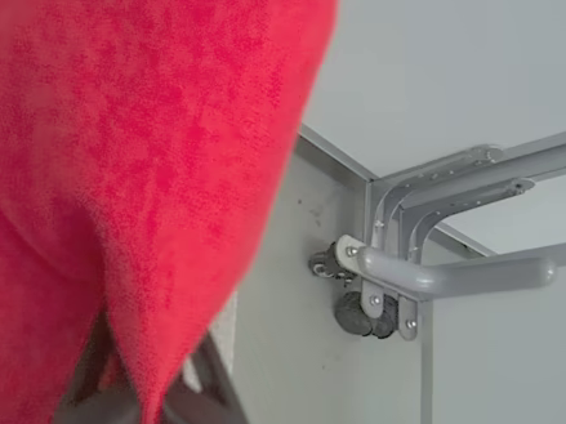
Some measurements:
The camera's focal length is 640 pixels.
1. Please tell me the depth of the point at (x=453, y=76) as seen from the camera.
Roughly 73.0 cm.
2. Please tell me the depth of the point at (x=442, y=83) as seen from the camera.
Roughly 73.8 cm.
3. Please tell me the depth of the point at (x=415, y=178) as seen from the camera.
Roughly 88.7 cm.
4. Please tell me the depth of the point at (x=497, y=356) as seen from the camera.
Roughly 78.2 cm.
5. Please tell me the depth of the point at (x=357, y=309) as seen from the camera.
Roughly 85.5 cm.
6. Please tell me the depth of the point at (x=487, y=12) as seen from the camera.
Roughly 65.4 cm.
